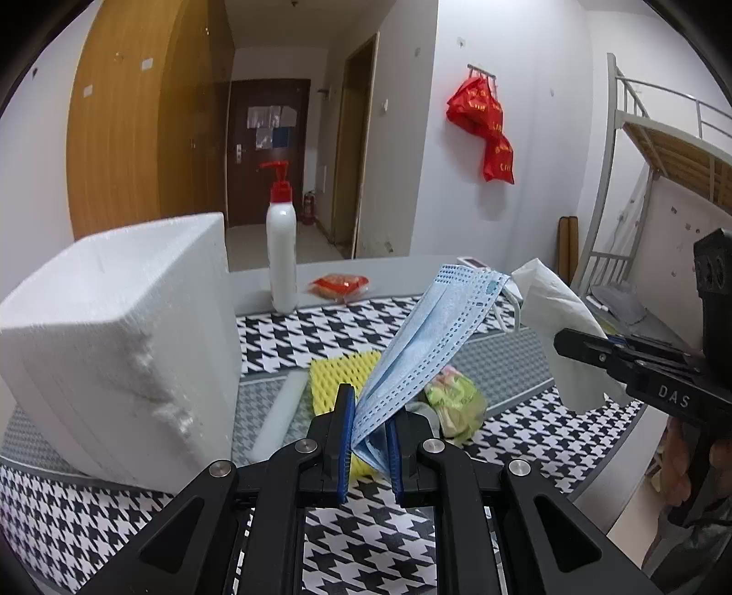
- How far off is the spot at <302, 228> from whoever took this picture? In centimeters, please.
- 339.6 centimeters.
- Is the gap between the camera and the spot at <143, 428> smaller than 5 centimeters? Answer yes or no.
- No.
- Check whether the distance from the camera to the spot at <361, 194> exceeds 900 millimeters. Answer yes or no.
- Yes.
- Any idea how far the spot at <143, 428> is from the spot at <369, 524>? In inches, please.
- 6.2 inches.
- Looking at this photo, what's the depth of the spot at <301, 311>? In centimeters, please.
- 38.5 centimeters.
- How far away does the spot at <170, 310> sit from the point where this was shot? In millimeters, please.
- 114 millimeters.
